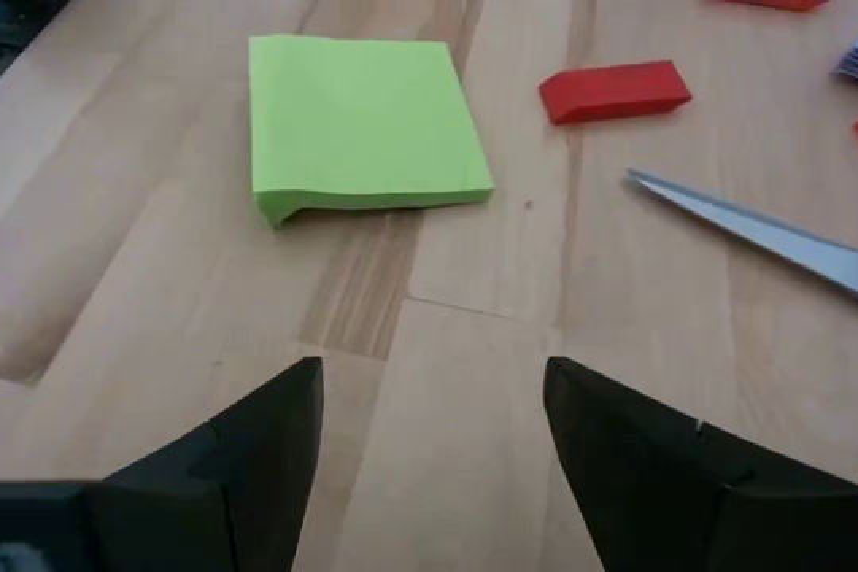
Operator: Which way, right or left, should the view swing so the shot moves off the scissors and onto the red block at (x=595, y=94)?
Robot: Left
Operator: If y increases upward from the bottom of the image, is the y of the red block at (x=595, y=94) minus the y of the scissors negative or positive?
Robot: Positive
Operator: If the scissors were shoved to the right across the picture, would it head toward the edge or the middle?
Robot: The edge
Operator: Which way should the camera pan to push the red block at (x=595, y=94) further from the centre of the view, left or right?
Robot: Left
